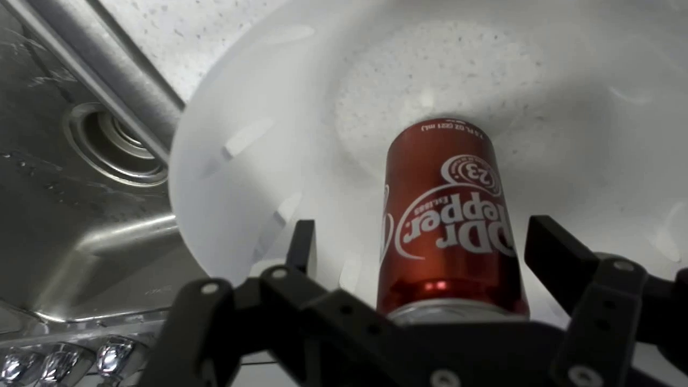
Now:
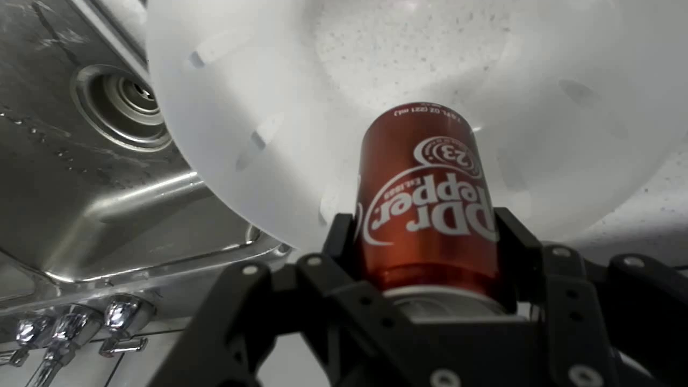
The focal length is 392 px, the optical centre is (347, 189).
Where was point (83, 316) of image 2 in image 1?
[73, 354]
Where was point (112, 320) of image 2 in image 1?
[104, 363]
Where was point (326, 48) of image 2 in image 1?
[347, 128]
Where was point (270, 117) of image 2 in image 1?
[286, 201]
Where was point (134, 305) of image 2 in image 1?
[128, 346]
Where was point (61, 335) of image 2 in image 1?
[50, 376]
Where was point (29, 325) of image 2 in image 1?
[15, 362]
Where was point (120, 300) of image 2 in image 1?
[113, 341]
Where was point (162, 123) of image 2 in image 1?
[159, 159]
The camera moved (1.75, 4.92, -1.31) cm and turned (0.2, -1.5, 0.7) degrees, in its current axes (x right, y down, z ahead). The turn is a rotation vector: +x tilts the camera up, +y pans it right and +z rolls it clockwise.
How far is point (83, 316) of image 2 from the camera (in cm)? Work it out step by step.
In image 1: (73, 354)
Lens distortion: small
Corrected for the turn = (73, 354) rotated by (-0.2, 1.5, -0.7) degrees = (90, 356)
Disparity in y = 356 − 316 = 40 px
Pixels from centre = 356 − 189 = 167 px
Depth = (focal length × move down − pixels from centre × move ahead) / disparity = (392 × 4.92 − 167 × (-1.31)) / 40 = (1928.64 − (-218.77)) / 40 = 2147.41 / 40 = 53.7 cm
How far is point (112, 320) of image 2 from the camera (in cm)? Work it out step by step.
In image 1: (104, 363)
Lens distortion: small
Corrected for the turn = (104, 363) rotated by (-0.2, 1.5, -0.7) degrees = (120, 365)
Disparity in y = 365 − 320 = 45 px
Pixels from centre = 365 − 189 = 176 px
Depth = (focal length × move down − pixels from centre × move ahead) / disparity = (392 × 4.92 − 176 × (-1.31)) / 45 = (1928.64 − (-230.56)) / 45 = 2159.2 / 45 = 48.0 cm
